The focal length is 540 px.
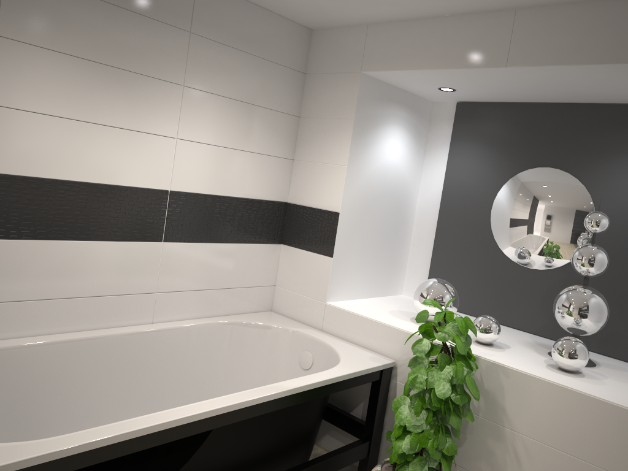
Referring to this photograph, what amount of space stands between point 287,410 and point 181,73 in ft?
5.83

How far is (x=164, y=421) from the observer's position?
6.14 feet

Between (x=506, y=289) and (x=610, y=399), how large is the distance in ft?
3.82

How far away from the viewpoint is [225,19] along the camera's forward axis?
9.85 ft

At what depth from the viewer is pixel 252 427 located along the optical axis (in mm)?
2341

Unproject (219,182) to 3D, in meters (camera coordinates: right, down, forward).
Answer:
(-0.55, -0.20, 3.14)

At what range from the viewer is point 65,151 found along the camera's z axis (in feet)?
8.13

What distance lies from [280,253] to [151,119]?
1258 mm

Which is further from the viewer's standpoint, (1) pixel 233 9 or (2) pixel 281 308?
(2) pixel 281 308

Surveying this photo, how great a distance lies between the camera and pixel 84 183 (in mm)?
2568

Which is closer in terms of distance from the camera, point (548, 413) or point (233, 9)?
point (548, 413)

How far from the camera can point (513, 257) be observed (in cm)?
337

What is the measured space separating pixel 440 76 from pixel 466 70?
244mm

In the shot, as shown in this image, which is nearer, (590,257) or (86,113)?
(86,113)

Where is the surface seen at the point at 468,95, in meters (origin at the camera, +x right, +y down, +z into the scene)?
(0.98, -0.77, 3.45)

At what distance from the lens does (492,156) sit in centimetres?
350

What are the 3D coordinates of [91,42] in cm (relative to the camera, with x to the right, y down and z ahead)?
(-102, -80, 249)

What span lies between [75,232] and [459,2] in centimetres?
215

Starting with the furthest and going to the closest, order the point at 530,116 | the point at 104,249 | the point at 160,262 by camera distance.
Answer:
the point at 530,116 → the point at 160,262 → the point at 104,249

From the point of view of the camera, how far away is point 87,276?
8.69ft

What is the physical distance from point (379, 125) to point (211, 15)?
3.93ft

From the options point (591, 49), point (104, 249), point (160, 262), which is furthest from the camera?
point (160, 262)

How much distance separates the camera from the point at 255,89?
323 cm
